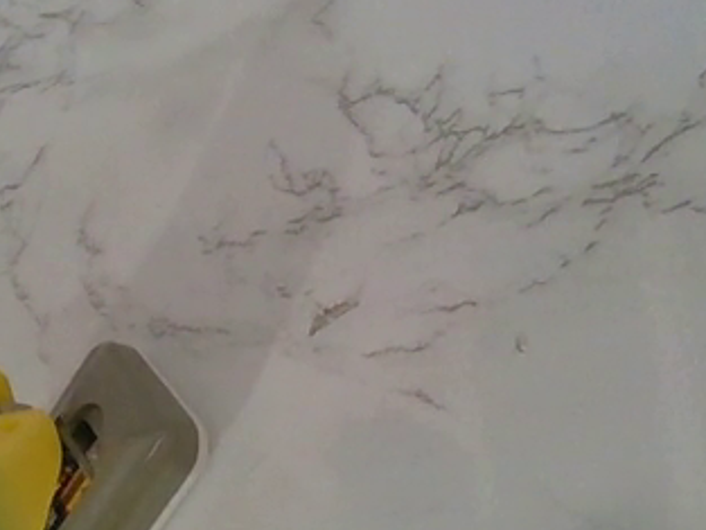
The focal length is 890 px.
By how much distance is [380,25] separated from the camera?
0.238m

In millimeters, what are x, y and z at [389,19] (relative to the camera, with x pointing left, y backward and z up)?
(-8, -236, 63)

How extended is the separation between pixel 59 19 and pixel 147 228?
0.112 m

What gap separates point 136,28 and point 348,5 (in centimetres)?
8.8

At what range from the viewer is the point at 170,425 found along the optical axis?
21.5 cm

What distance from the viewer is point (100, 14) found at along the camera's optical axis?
1.020ft

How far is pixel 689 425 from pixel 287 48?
147 mm

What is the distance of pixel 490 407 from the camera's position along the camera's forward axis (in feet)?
0.621

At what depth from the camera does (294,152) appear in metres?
0.241

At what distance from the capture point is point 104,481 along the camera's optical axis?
0.703ft

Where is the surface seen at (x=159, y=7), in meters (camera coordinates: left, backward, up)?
(0.064, -0.293, 0.085)

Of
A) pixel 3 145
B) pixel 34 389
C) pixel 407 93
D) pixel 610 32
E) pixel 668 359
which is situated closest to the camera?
pixel 668 359

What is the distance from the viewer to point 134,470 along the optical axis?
0.698 ft

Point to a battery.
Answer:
(68, 495)

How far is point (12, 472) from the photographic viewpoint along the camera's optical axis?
17.8 cm

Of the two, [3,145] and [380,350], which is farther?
[3,145]

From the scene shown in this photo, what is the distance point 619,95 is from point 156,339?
0.442 ft

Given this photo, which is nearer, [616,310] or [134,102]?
[616,310]
